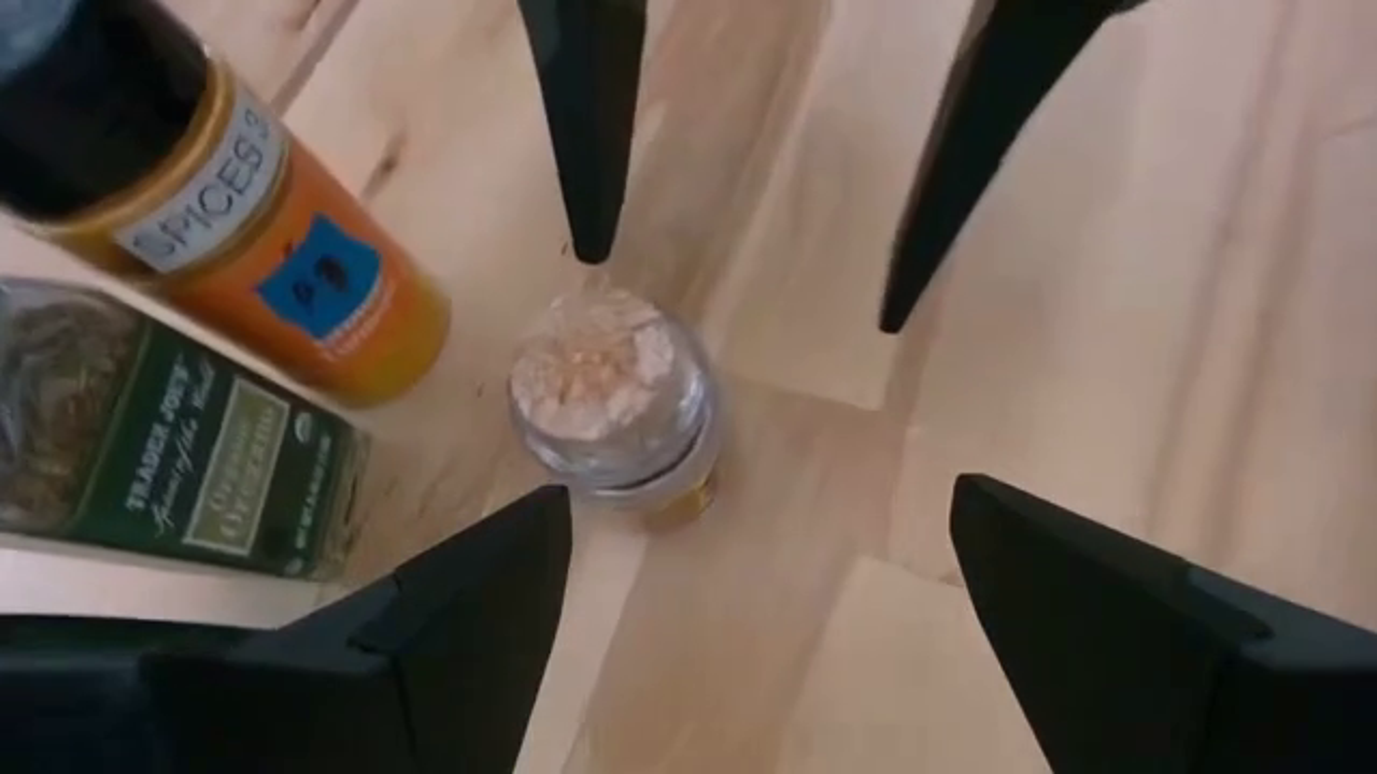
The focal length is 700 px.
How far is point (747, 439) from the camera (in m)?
0.182
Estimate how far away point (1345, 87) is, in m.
0.195
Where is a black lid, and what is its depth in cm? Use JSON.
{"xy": [102, 61], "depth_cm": 10.6}
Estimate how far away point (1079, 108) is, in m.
0.204
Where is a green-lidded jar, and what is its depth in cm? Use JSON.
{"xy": [168, 461], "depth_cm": 13.1}
